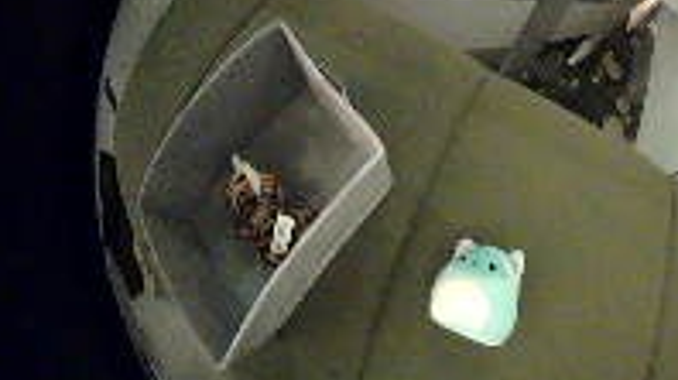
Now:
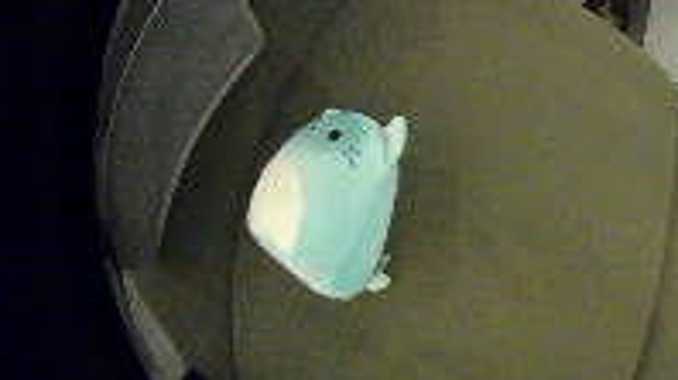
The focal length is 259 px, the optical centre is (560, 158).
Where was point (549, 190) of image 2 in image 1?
[587, 272]
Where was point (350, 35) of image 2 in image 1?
[457, 180]
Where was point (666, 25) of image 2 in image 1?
[666, 82]
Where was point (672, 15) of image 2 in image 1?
[672, 70]
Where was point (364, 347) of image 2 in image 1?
[479, 378]
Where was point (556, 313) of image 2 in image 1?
[593, 349]
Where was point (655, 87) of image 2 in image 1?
[655, 185]
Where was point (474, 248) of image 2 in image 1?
[546, 312]
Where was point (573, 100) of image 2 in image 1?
[600, 211]
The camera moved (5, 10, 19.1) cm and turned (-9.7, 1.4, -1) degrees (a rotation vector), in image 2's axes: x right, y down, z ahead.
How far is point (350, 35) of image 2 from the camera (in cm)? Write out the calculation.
In image 1: (457, 180)
Lens distortion: too large to triangulate
Depth by eye ≈ 21.8 cm
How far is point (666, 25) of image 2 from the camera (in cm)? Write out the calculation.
In image 1: (666, 82)
Lens distortion: too large to triangulate
Depth by eye ≈ 346.1 cm
